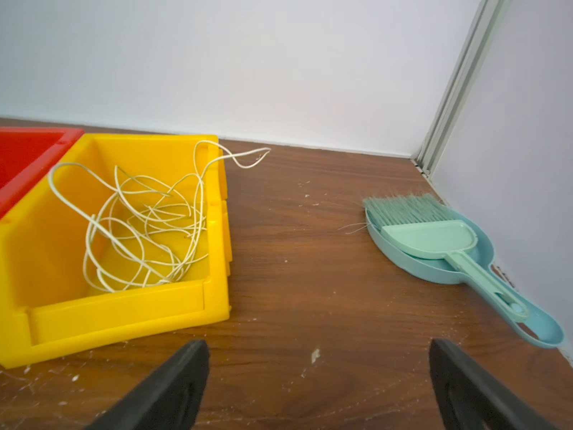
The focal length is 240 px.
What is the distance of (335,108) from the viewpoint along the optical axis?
1.522 feet

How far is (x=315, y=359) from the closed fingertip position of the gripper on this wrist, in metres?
0.10

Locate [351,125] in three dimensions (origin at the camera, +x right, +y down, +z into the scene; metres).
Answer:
(0.134, -0.170, 0.481)

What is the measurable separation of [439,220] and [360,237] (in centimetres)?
10.9

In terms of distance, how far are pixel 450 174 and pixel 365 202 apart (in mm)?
218

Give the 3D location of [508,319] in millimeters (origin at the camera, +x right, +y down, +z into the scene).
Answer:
(185, 82, 182)

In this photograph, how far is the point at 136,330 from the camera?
0.16m

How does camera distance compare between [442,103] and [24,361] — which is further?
[442,103]

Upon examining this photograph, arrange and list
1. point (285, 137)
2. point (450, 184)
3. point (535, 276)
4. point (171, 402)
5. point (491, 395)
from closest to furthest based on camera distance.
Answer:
point (491, 395) < point (171, 402) < point (535, 276) < point (450, 184) < point (285, 137)

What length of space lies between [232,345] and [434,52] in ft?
1.68

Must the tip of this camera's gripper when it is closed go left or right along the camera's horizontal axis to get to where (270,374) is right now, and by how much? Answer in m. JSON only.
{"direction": "left", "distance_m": 0.020}

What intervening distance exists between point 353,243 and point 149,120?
449 millimetres

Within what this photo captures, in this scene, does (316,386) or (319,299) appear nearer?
(316,386)

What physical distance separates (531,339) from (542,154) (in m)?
0.22

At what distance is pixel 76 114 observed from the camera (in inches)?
19.26

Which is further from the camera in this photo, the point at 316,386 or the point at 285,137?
the point at 285,137

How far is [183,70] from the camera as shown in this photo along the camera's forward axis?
44.2 cm

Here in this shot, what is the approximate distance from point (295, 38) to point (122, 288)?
1.356 ft

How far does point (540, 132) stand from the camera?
0.26 meters

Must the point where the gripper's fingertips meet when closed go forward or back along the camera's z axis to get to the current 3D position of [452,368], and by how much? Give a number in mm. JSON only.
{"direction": "back", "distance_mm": 20}

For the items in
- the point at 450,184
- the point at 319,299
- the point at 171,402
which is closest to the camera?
the point at 171,402

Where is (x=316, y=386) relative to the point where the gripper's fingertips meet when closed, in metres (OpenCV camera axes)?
(0.012, 0.063, 0.075)

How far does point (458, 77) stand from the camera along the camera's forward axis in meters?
0.40

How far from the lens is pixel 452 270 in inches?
9.66

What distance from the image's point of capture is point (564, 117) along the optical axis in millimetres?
238

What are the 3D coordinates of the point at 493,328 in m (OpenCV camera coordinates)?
(0.194, 0.100, 0.208)

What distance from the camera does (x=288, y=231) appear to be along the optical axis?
11.57 inches
